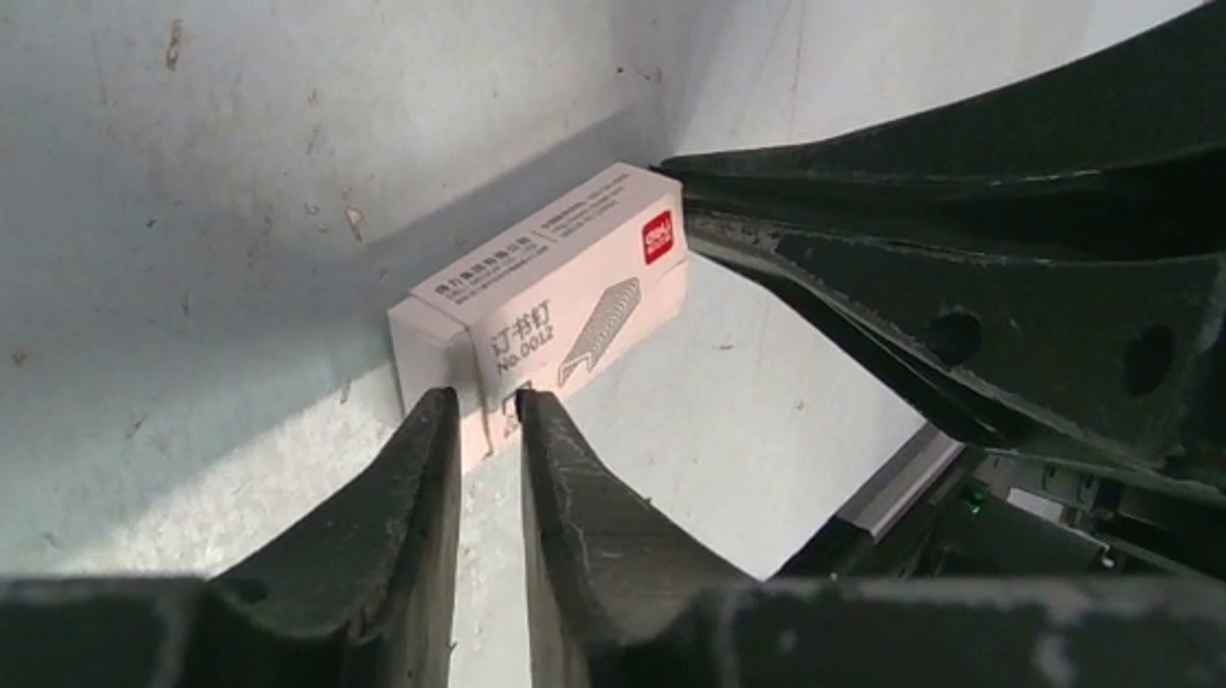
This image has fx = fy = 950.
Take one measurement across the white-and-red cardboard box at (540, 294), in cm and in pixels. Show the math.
Real size ≈ 3.0 cm
Edge pixels: (498, 238), (598, 369)
Size in the image = √((598 - 498)² + (369 - 238)²) = 165 px
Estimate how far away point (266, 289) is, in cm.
13.7
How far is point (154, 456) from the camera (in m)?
0.13
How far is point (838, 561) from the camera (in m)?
0.38
